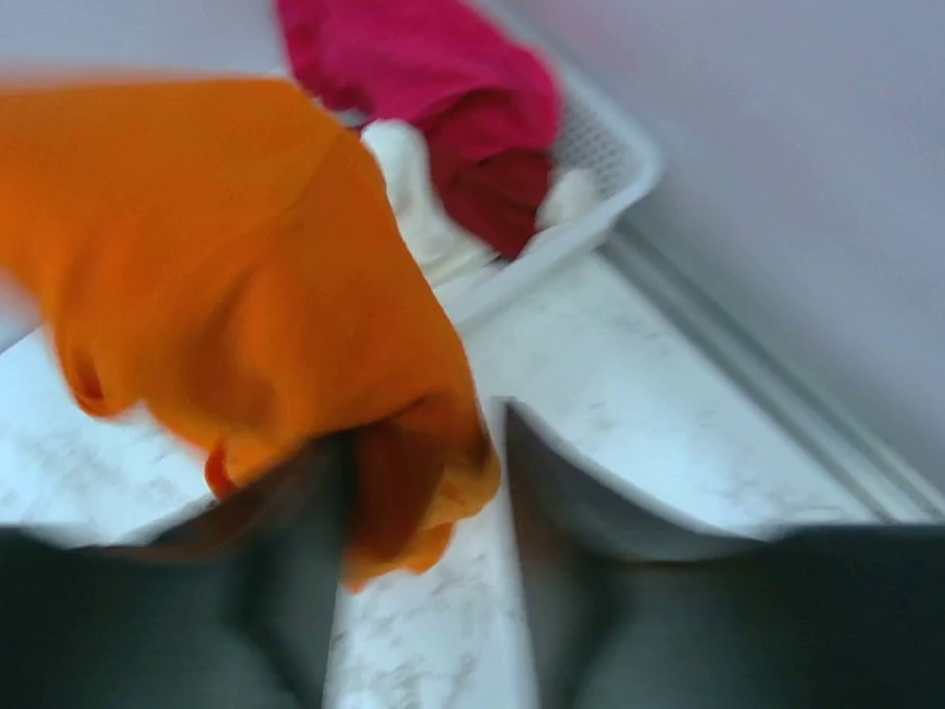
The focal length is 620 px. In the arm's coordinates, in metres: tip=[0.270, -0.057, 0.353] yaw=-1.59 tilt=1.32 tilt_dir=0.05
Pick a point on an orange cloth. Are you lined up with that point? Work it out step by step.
Orange cloth: pixel (231, 248)
Spot straight below the gripper: (426, 415)
Gap right in the picture ≈ -0.017 m
Gap up in the picture ≈ 0.012 m
Picture right, in the arm's axes = (cos(yaw), sin(yaw)) = (cos(-1.59), sin(-1.59)) = (-0.019, -1.000)
Picture up, in the arm's axes = (-sin(yaw), cos(yaw)) = (1.000, -0.019)
Move = gap right · picture right + gap up · picture up = -0.017 · (-0.019, -1.000) + 0.012 · (1.000, -0.019) = (0.012, 0.017) m
Target = tip + move = (0.270, -0.057) + (0.012, 0.017) = (0.282, -0.040) m
Length of the move = √(0.012² + 0.017²) = 0.021 m
Lined up (within 0.02 m)? 0.021 ≥ 0.02, so no
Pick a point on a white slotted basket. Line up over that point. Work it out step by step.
White slotted basket: pixel (613, 147)
Spot straight below the gripper: (426, 415)
Gap right in the picture ≈ 0.079 m
Gap up in the picture ≈ 0.292 m
Picture right, in the arm's axes = (cos(yaw), sin(yaw)) = (cos(-1.59), sin(-1.59)) = (-0.019, -1.000)
Picture up, in the arm's axes = (-sin(yaw), cos(yaw)) = (1.000, -0.019)
Move = gap right · picture right + gap up · picture up = 0.079 · (-0.019, -1.000) + 0.292 · (1.000, -0.019) = (0.290, -0.085) m
Target = tip + move = (0.270, -0.057) + (0.290, -0.085) = (0.560, -0.142) m
Length of the move = √(0.290² + (-0.085)²) = 0.302 m
Lined up before moving (within 0.02 m)? 0.302 ≥ 0.02, so no
